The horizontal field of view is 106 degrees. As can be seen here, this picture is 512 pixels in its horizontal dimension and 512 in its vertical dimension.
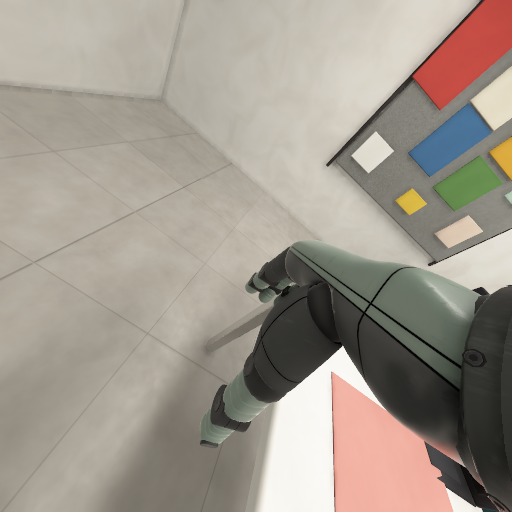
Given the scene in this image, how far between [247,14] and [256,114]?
2.604 ft

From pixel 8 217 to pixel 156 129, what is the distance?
1.676 m

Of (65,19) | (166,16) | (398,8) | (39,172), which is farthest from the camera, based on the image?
(166,16)

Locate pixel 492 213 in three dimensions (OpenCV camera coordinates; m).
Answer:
(2.662, -0.478, 2.139)

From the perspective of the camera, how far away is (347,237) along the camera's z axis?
287.4 cm

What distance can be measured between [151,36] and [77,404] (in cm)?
301.1

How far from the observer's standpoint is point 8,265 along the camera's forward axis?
0.820 metres

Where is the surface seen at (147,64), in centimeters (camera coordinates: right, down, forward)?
(-117.1, -206.7, 205.0)

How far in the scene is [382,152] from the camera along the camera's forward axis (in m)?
2.086

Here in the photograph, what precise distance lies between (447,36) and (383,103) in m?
0.536

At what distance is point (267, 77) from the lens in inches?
82.32

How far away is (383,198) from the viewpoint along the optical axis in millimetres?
2359

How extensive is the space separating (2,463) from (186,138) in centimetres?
274.2

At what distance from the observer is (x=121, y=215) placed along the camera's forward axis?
1261 millimetres

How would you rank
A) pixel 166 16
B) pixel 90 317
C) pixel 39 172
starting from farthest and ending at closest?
pixel 166 16
pixel 39 172
pixel 90 317

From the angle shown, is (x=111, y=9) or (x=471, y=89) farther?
(x=471, y=89)

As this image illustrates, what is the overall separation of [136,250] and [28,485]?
3.131ft

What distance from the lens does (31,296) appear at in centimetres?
80.8

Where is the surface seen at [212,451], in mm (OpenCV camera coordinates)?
(-199, 892, 867)

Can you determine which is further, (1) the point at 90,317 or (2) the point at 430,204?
(2) the point at 430,204

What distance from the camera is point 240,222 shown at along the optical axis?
6.619 ft

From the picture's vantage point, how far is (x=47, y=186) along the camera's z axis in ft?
3.584
